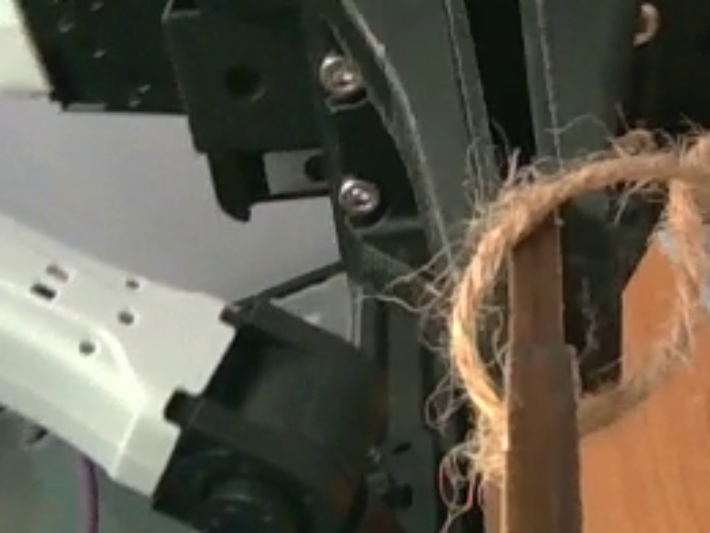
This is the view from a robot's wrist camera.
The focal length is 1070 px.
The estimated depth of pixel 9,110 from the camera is 71cm.
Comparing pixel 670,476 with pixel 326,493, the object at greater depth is pixel 670,476.
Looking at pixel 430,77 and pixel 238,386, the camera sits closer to pixel 430,77.
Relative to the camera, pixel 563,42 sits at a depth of 13cm.
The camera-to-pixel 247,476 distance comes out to 39cm.
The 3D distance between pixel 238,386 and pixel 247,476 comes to 3cm.
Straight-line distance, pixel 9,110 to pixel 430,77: 62cm.
